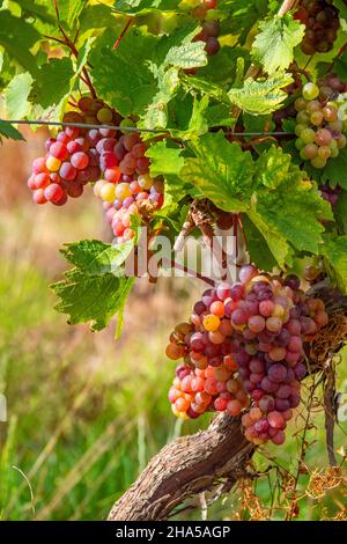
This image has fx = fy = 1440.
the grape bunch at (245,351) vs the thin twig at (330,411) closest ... the grape bunch
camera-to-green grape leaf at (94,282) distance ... 1.36 meters
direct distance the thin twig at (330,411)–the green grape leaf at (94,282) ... 0.32 meters
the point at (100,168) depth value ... 1.40 meters
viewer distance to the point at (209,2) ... 1.37 meters
